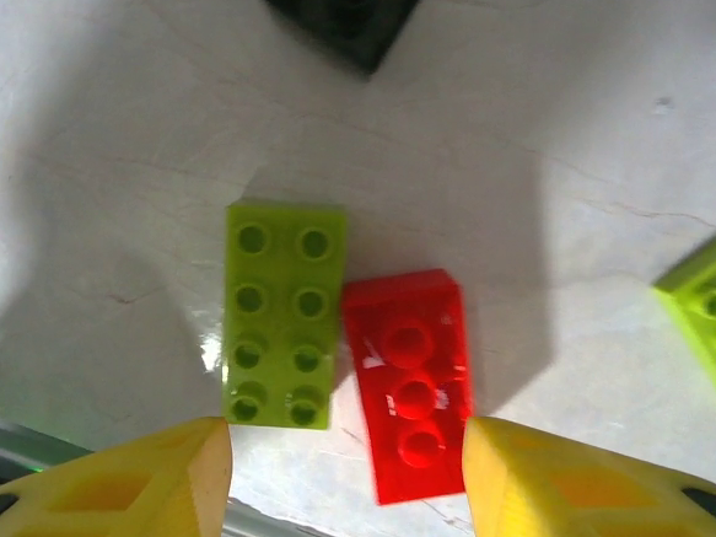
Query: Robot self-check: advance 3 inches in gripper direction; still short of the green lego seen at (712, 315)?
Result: No.
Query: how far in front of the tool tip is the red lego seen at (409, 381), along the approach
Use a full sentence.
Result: The axial distance from the jaws to the red lego seen at (409, 381) is 4 centimetres.
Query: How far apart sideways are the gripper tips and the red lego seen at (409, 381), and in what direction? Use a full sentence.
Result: The side offset from the fingertips to the red lego seen at (409, 381) works out to 2 centimetres right.
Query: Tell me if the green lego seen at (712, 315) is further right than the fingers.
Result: Yes.
